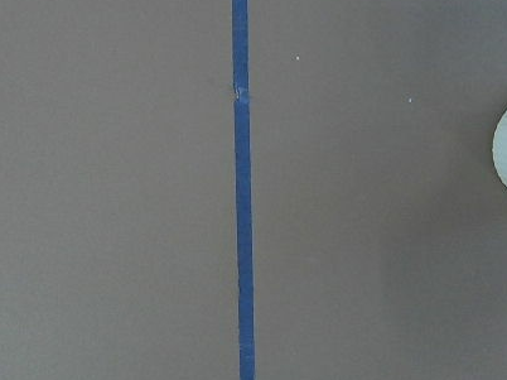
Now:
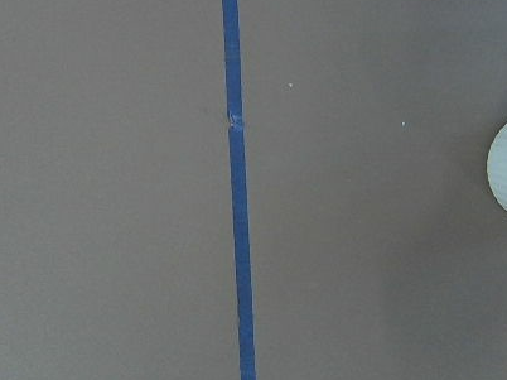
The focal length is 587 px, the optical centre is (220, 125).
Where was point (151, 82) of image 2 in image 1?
[158, 52]
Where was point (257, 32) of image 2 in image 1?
[266, 3]
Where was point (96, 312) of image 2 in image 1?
[97, 281]
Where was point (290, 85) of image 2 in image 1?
[298, 58]
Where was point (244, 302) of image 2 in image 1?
[245, 275]
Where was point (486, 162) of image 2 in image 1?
[492, 141]
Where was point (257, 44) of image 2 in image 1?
[266, 16]
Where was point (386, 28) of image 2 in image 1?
[397, 3]
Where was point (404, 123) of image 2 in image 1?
[411, 99]
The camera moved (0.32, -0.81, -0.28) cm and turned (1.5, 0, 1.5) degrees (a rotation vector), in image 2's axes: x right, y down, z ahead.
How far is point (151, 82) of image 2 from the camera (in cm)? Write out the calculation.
Same point in image 1: (158, 52)
Lens distortion: small
Corrected for the turn = (158, 52) rotated by (-1.5, 0, -1.5) degrees = (156, 69)
Parallax in y = 69 - 82 = -13 px
Pixels from centre = 69 - 125 = -56 px
Depth = (focal length × move down - pixels from centre × move ahead) / parallax = (587 × (-0.81) - (-56) × (-0.28)) / (-13) = (-475.47 - 15.68) / (-13) = -491.15 / (-13) = 37.8 cm
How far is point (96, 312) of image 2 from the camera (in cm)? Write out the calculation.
Same point in image 1: (97, 281)
Lens distortion: small
Corrected for the turn = (97, 281) rotated by (-1.5, 0, -1.5) degrees = (100, 301)
Parallax in y = 301 - 312 = -11 px
Pixels from centre = 301 - 125 = 176 px
Depth = (focal length × move down - pixels from centre × move ahead) / parallax = (587 × (-0.81) - 176 × (-0.28)) / (-11) = (-475.47 - (-49.28)) / (-11) = -426.19 / (-11) = 38.7 cm
